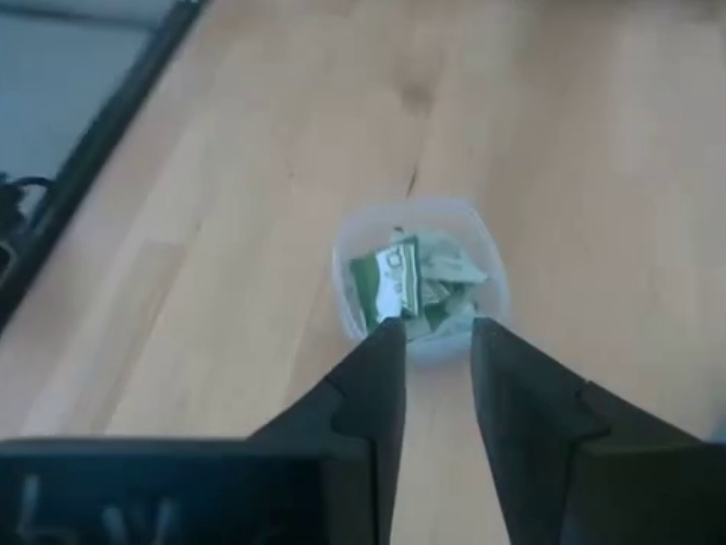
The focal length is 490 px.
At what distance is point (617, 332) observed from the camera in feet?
0.931

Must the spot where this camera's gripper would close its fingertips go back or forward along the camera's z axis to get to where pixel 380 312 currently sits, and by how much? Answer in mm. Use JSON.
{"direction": "forward", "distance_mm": 138}

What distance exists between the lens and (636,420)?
63 millimetres

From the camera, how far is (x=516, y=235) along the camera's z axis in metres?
0.321

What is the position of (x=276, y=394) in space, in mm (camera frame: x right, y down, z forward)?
(-49, 69, 279)

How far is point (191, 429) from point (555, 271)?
23.6cm

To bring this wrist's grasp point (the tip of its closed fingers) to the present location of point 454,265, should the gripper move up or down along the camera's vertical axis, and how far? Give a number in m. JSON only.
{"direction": "up", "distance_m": 0.022}

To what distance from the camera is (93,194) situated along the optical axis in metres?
0.360

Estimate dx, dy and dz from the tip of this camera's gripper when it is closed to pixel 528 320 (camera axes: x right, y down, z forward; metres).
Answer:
(0.084, 0.010, 0.183)

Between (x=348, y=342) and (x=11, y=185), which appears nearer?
(x=348, y=342)

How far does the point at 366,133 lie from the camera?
0.372 meters

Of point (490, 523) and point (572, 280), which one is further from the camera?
point (572, 280)

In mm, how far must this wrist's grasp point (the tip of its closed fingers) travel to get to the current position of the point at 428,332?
138

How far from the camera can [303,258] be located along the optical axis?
322 millimetres

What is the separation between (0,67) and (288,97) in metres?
0.260

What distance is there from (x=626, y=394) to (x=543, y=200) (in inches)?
5.45

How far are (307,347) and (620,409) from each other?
238mm

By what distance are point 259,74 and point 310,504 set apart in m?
0.426

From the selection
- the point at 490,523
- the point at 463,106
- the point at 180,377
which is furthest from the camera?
the point at 463,106

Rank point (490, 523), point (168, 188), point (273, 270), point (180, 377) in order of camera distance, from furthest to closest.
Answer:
1. point (168, 188)
2. point (273, 270)
3. point (180, 377)
4. point (490, 523)

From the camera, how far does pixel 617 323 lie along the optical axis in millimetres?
286

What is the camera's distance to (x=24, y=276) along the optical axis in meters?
0.326

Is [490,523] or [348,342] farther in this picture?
[348,342]

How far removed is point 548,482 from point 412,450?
20.3 cm

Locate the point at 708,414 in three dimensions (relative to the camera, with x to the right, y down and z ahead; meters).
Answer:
(0.191, 0.078, 0.257)

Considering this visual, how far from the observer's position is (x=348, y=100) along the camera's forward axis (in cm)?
39.1

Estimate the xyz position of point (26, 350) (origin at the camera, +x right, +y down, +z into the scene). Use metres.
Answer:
(-0.202, 0.047, 0.302)
